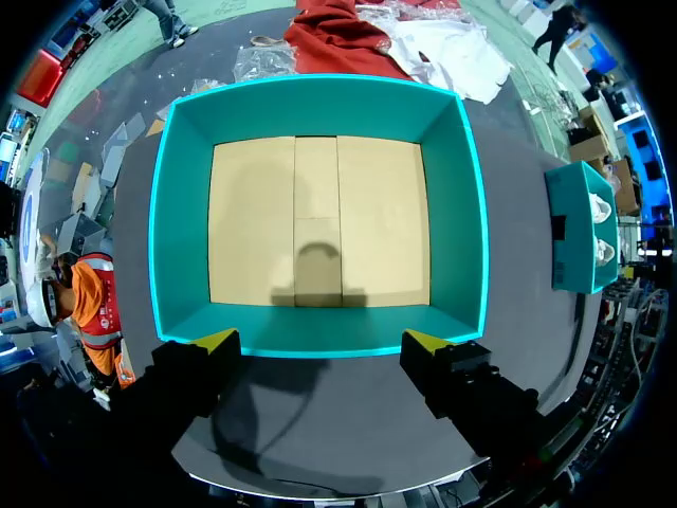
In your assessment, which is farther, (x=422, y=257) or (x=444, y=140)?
(x=422, y=257)

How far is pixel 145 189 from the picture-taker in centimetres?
32.0

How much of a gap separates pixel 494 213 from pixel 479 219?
20.9 cm

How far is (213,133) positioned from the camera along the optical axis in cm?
28.2

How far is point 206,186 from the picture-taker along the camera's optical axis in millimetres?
313

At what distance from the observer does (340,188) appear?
327 millimetres

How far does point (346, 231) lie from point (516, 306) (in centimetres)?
40.2

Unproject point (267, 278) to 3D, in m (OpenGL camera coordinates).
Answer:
(-0.095, -0.039, -0.325)

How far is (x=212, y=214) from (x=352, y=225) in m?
0.225

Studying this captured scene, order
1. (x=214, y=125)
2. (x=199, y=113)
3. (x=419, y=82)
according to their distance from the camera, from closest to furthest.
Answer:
1. (x=199, y=113)
2. (x=214, y=125)
3. (x=419, y=82)

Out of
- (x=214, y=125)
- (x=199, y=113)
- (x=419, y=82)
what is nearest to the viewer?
(x=199, y=113)

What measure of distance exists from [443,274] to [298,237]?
219 millimetres

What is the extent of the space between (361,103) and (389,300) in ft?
0.936

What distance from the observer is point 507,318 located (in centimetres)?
34.5

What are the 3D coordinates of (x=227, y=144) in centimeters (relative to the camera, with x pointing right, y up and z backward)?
(-17.4, 18.4, -31.9)

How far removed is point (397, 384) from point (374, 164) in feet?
1.238

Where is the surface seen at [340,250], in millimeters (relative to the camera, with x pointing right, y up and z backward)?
(14, 4, -329)

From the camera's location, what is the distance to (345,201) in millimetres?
328

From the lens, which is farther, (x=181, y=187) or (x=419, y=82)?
(x=419, y=82)

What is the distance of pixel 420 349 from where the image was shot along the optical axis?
0.087 metres

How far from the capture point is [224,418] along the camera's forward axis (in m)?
0.330

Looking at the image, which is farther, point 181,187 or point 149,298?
point 149,298

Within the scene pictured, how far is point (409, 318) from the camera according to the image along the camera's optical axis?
27.3 centimetres
